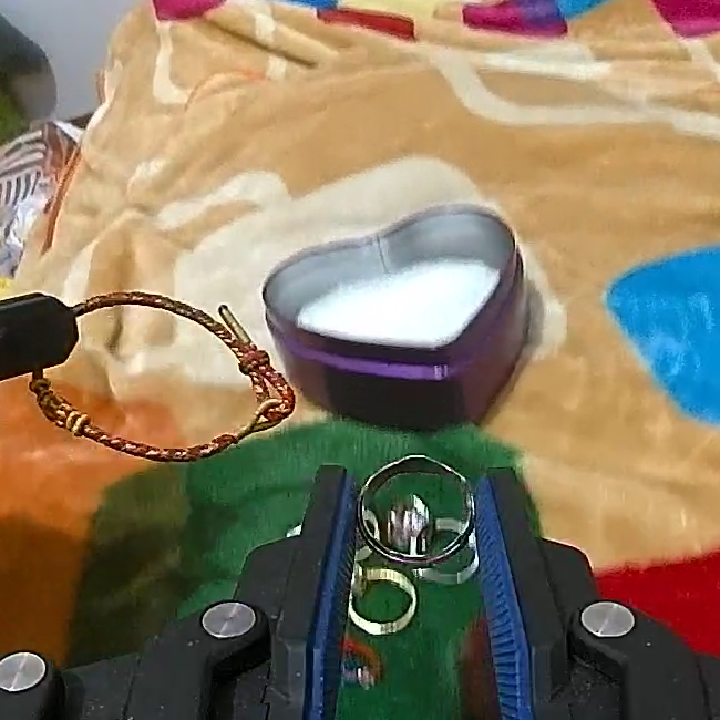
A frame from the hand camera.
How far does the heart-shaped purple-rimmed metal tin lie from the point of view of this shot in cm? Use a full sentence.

Looking through the camera, the heart-shaped purple-rimmed metal tin is about 22 cm away.

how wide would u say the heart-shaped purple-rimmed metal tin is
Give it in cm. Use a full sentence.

The span of the heart-shaped purple-rimmed metal tin from edge to edge is 9 cm.

